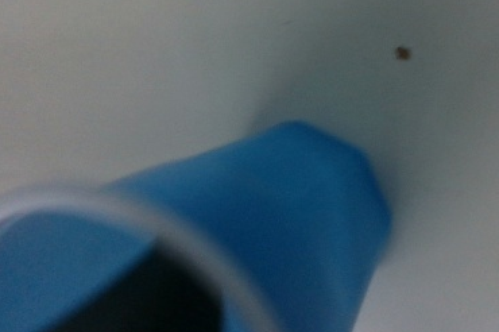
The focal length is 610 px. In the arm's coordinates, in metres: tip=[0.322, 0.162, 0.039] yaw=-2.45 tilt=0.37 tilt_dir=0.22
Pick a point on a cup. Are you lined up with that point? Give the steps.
Cup: at (216, 232)
Where the gripper would land: (409, 199)
Gap right in the image ≈ -0.025 m
Gap up in the image ≈ 0.008 m, ignoring height (the point only appears below the landing spot because of the viewpoint)
Image right, in the arm's axes = (cos(yaw), sin(yaw)) = (cos(-2.45), sin(-2.45)) = (-0.770, -0.638)
Image up, in the arm's axes = (-sin(yaw), cos(yaw)) = (0.638, -0.770)
Move = gap right × image right + gap up × image up = -0.025 × (-0.770, -0.638) + 0.008 × (0.638, -0.770) = (0.024, 0.010) m
Goal = tip + move = (0.322, 0.162) + (0.024, 0.010) = (0.346, 0.172) m
Distance to move = √(0.024² + 0.010²) = 0.026 m
Lined up (within 0.02 m)? 0.026 ≥ 0.02, so no
